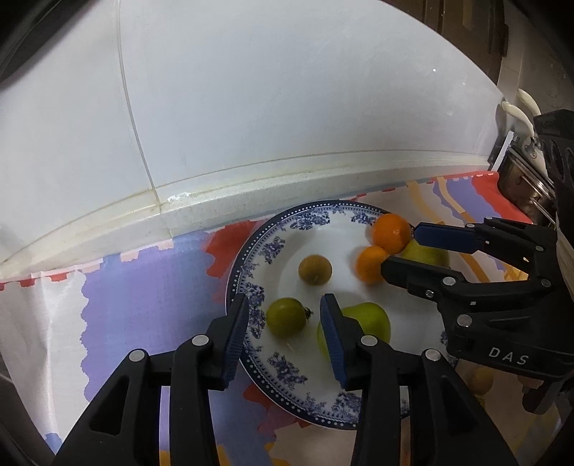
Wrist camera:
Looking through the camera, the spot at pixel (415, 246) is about 6.6 inches away.
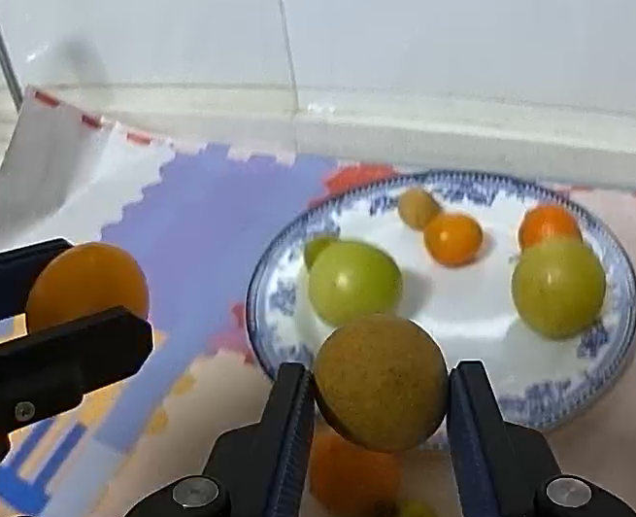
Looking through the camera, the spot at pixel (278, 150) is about 18.7 inches away.
